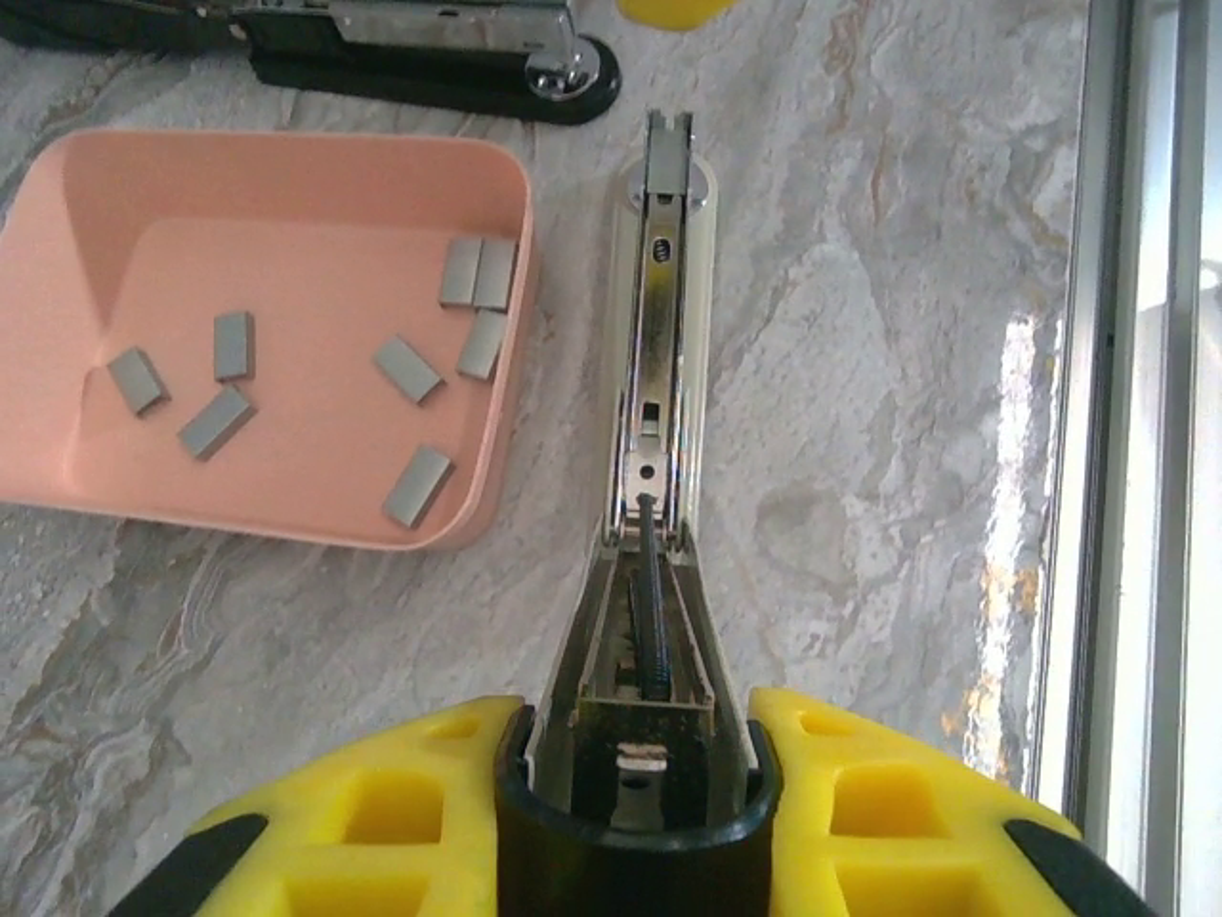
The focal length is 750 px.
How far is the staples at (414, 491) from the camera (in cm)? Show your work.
Physical size ≈ 2.5 cm
Opposite edges: (397, 520), (438, 453)
Size in pixels = sqrt((438 - 397)^2 + (520 - 453)^2) = 79 px
Depth = focal length * physical size / size in pixels = 750 * 2.5 / 79 = 23.7 cm
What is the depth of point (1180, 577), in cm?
21.8
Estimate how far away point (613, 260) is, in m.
0.265
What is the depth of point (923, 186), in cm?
25.9
